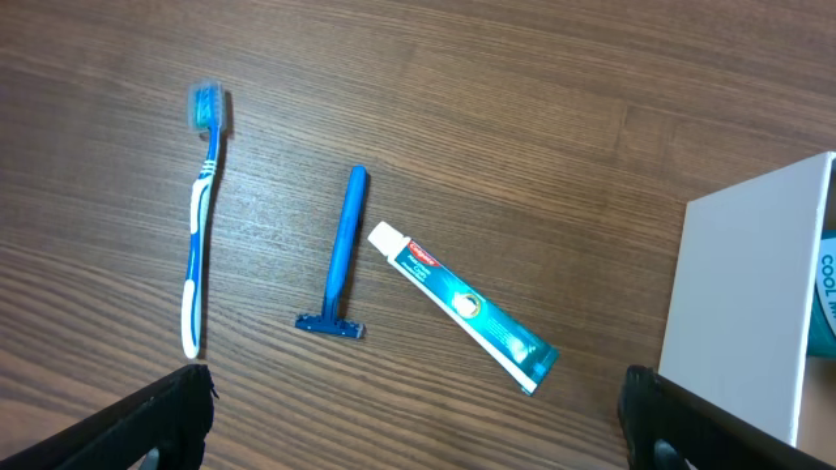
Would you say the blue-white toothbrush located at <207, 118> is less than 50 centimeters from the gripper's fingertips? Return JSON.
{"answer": true}

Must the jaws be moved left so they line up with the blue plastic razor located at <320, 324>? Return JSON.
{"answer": true}

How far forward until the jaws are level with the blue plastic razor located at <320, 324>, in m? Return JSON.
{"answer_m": 0.144}

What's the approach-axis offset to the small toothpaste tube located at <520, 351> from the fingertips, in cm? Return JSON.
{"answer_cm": 13.8}

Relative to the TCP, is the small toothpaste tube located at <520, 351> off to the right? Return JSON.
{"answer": true}

